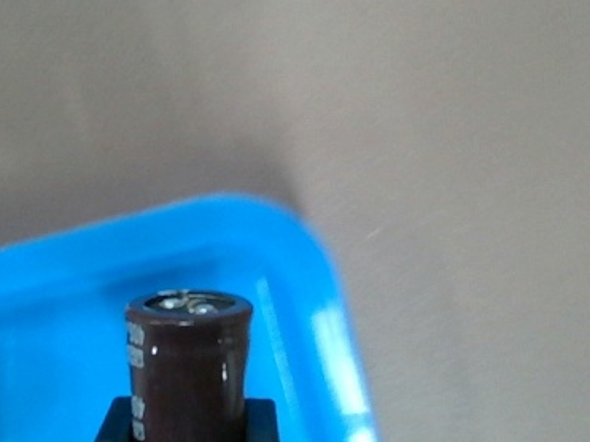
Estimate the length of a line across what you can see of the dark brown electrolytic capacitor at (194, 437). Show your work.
Real size ≈ 2.5 cm
Edge pixels: (134, 437), (244, 437)
Size in the image = 244 - 134 = 110 px
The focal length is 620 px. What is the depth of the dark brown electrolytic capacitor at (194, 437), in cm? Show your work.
Distance = focal length · real size / size in the image = 620 · 2.5 / 110 = 14.1 cm
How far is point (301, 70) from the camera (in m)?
0.211
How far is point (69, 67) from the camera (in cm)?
21.2
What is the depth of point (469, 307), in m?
0.223
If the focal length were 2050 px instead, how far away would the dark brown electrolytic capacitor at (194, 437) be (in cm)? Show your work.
Distance = focal length · real size / size in the image = 2050 · 2.5 / 110 = 46.6 cm
